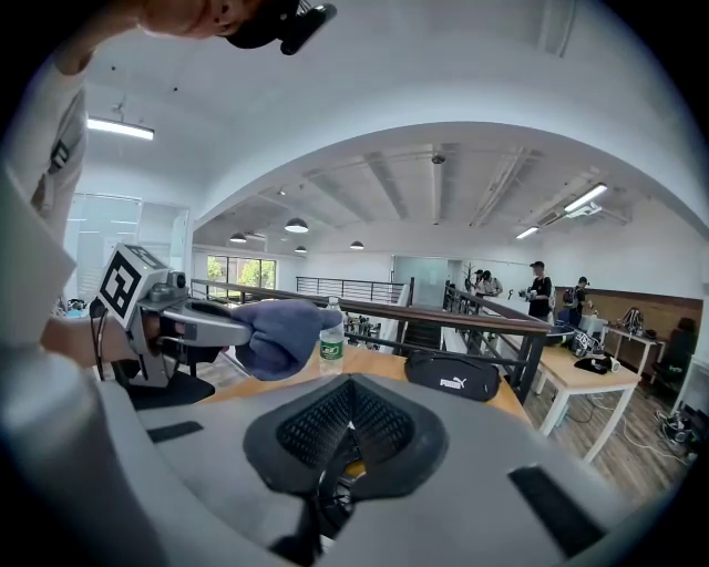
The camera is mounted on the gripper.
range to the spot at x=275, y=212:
15 feet
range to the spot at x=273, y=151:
4 feet
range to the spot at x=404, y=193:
13 feet
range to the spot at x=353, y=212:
16 feet
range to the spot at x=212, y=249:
14 feet
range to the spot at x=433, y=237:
17 feet
